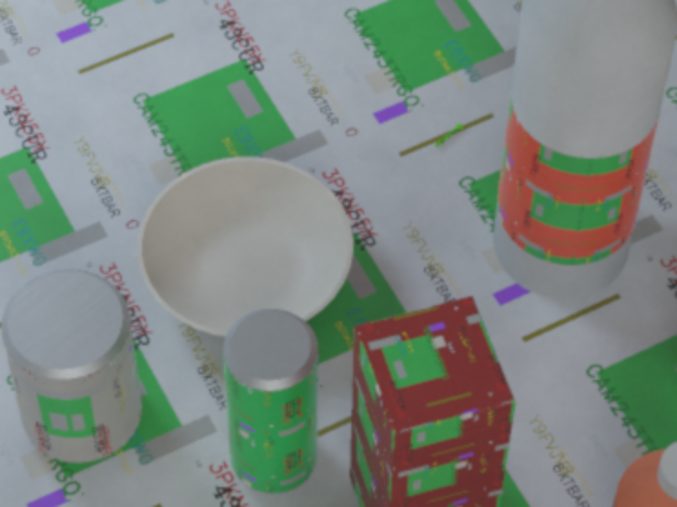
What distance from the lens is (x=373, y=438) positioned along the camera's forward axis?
1212mm

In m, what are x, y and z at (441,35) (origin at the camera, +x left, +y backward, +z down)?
(-0.071, -1.519, -0.151)

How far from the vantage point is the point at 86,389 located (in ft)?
4.137

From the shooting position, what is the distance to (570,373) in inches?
54.09

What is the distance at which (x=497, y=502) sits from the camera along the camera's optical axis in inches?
49.44

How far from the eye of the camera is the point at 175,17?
1525 mm

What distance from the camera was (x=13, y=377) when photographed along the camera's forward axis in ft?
4.199

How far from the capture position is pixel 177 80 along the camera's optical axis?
1495 mm

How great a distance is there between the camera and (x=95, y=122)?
1.476 meters

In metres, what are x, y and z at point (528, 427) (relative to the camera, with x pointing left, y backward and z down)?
(-0.116, -1.353, 0.107)

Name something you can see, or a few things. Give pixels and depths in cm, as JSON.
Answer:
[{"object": "bottle", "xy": [583, 109], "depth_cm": 123.6}, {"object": "bowl", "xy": [244, 242], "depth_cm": 142.0}]
